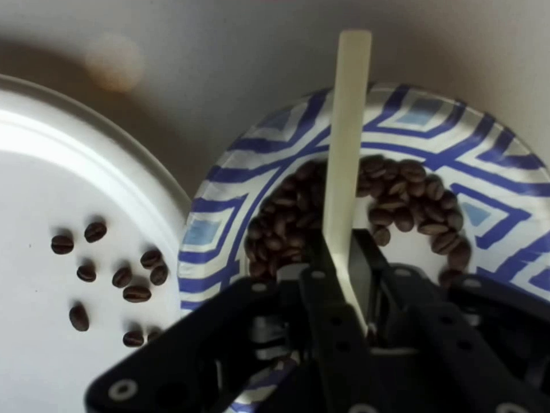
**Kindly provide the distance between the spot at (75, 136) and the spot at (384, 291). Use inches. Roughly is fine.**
5 inches.

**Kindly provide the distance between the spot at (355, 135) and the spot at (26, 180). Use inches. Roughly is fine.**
6 inches.

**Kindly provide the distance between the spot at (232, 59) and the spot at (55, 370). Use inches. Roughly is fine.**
7 inches.

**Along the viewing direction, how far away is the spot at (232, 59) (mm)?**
179 millimeters.

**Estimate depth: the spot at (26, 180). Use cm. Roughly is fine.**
19 centimeters.

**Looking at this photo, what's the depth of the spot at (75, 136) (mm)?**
170 millimeters.

